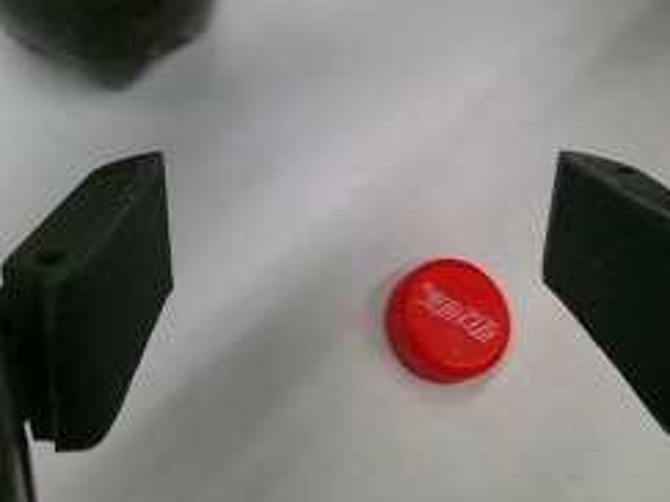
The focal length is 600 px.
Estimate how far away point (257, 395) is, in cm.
14.3
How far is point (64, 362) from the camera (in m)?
0.070
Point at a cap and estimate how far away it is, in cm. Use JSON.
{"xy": [448, 321], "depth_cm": 14.9}
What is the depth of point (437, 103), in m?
0.186
